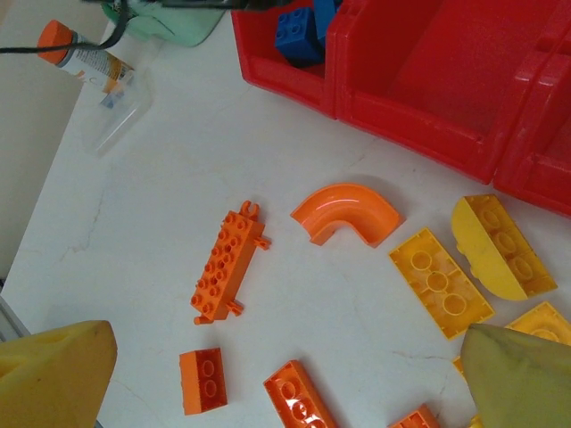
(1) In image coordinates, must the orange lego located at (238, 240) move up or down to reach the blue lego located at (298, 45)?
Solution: up
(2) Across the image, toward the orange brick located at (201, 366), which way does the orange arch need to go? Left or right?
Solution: left
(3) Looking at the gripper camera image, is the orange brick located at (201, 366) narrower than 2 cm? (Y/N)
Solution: N.
